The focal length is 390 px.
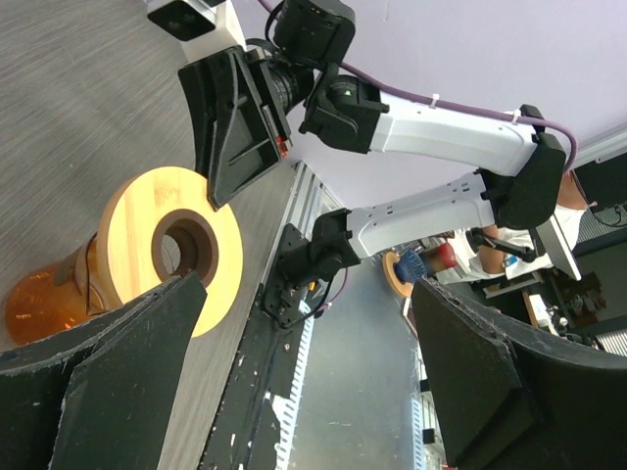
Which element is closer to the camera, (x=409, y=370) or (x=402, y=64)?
(x=402, y=64)

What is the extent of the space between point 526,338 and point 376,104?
0.351 metres

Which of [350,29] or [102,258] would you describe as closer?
[102,258]

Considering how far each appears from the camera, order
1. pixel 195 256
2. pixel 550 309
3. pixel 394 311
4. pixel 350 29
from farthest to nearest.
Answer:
1. pixel 550 309
2. pixel 394 311
3. pixel 350 29
4. pixel 195 256

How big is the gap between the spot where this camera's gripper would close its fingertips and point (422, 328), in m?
0.046

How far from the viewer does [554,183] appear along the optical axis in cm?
43.5

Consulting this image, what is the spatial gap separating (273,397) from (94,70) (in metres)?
0.501

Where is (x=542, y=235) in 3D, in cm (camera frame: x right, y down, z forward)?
(64.9, -0.4, 108.8)

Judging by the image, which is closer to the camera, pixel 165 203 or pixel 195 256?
pixel 165 203

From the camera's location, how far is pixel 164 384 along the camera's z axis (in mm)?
116

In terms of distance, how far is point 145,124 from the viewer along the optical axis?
21.28 inches

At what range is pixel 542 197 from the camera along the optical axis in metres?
0.448

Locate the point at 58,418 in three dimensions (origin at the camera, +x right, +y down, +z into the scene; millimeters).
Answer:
(-45, 32, 67)

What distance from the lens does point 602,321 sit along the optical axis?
385.4 cm

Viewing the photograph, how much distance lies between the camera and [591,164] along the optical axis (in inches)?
35.02

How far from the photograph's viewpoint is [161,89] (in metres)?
0.594

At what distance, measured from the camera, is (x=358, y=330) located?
30.26 inches

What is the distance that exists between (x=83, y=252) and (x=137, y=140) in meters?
0.294

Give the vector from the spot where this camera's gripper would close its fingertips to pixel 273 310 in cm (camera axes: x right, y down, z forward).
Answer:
(-5.8, 9.4, 43.3)

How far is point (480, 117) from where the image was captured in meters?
0.424

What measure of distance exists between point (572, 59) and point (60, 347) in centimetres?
81.8

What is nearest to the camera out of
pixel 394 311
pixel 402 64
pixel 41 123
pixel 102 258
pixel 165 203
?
pixel 102 258

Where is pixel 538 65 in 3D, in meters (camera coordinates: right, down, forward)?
(0.389, -0.298, 0.660)

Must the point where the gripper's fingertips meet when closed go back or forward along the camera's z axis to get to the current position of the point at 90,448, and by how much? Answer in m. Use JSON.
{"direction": "back", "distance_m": 0.072}

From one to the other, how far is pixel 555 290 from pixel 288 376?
4952 mm

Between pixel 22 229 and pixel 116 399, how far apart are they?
14.23 inches

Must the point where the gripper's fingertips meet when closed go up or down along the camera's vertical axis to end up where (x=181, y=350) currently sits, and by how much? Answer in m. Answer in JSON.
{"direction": "down", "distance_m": 0.021}
